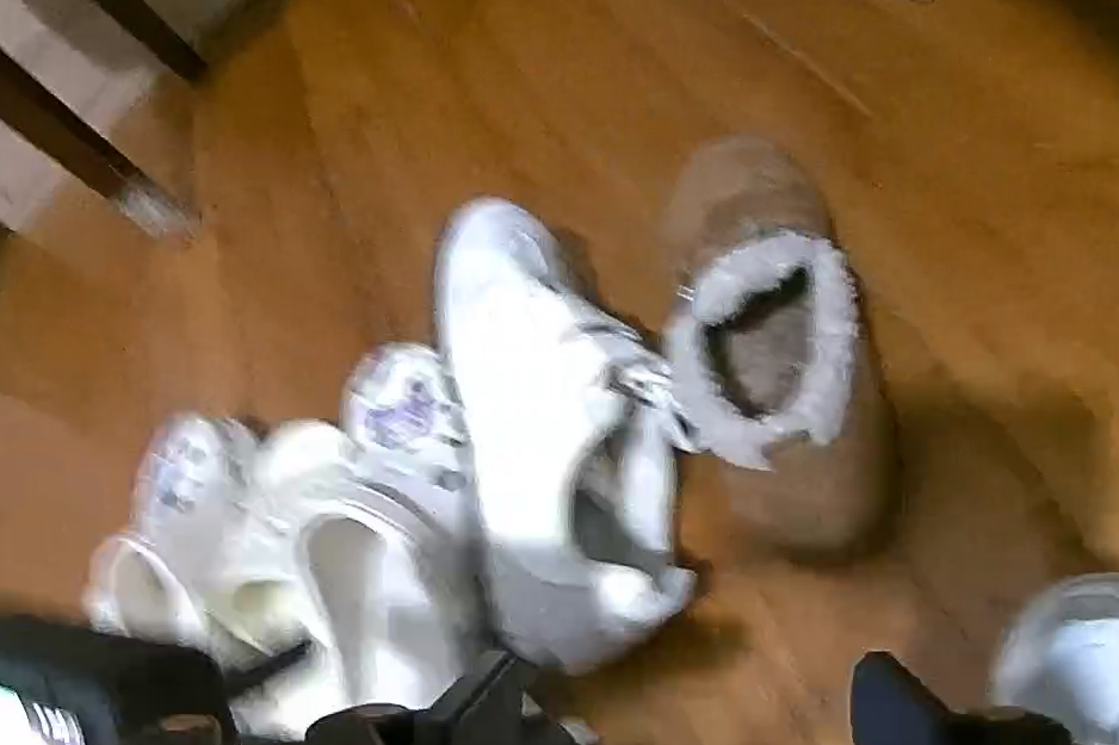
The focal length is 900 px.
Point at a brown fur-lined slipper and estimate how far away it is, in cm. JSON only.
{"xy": [771, 354], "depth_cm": 38.8}
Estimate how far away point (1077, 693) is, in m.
0.302
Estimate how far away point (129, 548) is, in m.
0.469
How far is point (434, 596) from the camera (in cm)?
38.8
